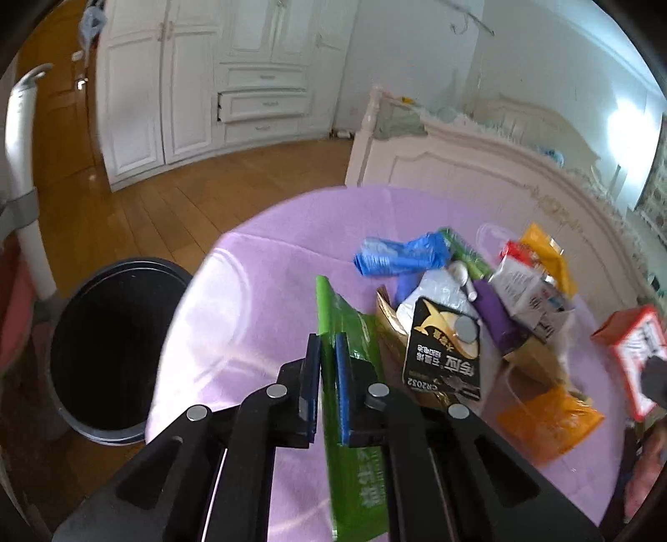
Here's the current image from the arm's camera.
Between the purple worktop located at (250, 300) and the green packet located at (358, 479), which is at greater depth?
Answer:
The purple worktop.
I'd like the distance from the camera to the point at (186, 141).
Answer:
145 cm.
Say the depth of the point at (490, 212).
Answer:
93 cm.
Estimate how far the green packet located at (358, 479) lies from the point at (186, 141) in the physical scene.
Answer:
202 cm.
